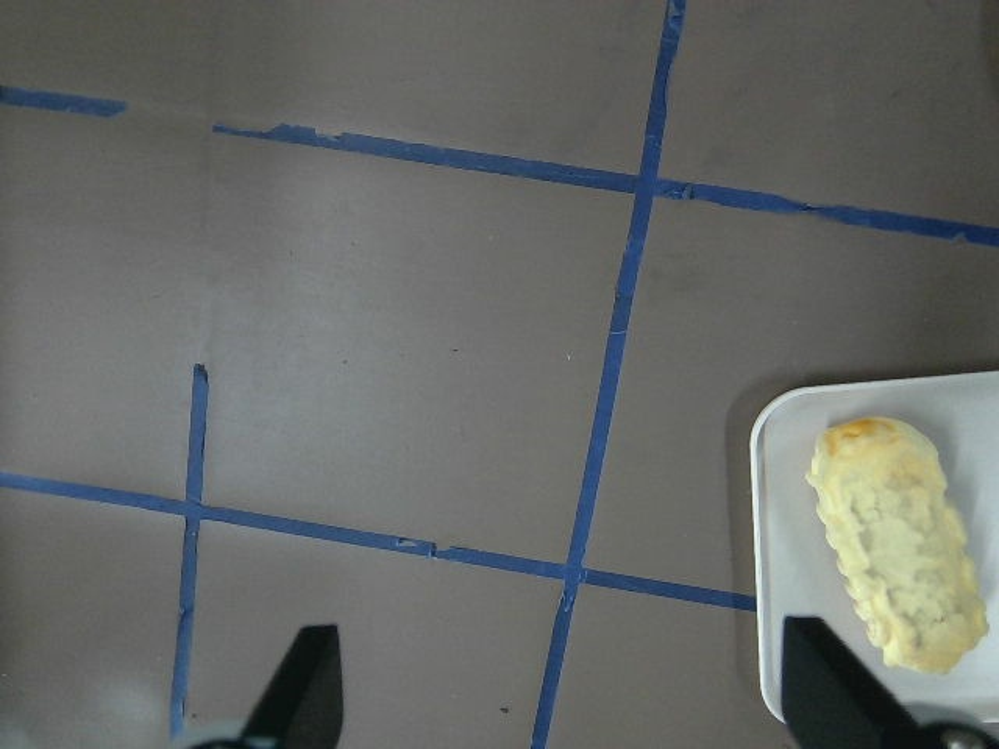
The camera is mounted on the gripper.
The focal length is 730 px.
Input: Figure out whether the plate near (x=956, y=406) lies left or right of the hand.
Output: My answer: right.
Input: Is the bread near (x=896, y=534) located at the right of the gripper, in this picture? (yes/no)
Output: Yes
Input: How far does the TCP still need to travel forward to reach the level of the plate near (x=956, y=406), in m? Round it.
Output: 0.25 meters or so.
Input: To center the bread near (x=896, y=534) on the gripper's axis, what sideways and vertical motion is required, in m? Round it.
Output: The gripper should go 0.20 meters right and 0.05 meters down.
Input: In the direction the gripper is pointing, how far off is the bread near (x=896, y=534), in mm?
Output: Something like 222 millimeters.
